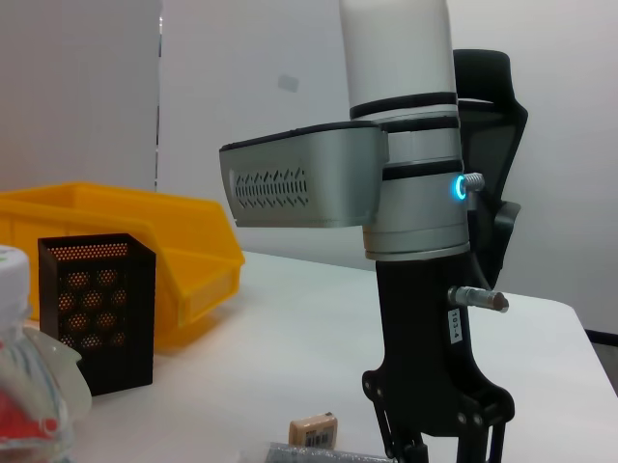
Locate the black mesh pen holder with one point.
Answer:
(98,309)

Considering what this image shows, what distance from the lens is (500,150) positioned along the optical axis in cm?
221.9

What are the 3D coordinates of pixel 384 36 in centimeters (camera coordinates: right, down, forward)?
(3.7, -8.8, 26.2)

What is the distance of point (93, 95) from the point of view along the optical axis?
75.3 cm

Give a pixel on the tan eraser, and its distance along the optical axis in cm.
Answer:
[314,428], 38.6 cm

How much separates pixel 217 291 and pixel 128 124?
0.367 metres

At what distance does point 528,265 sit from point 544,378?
7.150 feet

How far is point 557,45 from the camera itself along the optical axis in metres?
2.358

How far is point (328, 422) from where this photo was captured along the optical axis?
0.394 meters

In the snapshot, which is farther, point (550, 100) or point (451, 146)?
point (550, 100)

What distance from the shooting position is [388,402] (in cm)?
30.4

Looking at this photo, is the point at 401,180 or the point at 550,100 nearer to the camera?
the point at 401,180

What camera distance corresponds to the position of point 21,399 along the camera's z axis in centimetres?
18.3

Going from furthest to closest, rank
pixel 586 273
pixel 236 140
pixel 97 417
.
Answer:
pixel 586 273 → pixel 236 140 → pixel 97 417

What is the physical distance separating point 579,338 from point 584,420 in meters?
0.201

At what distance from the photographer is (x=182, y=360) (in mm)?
523

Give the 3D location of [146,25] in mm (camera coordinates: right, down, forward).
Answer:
(-221, -296, 841)

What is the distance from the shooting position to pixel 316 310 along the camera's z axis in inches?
26.55

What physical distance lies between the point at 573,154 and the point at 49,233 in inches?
92.91
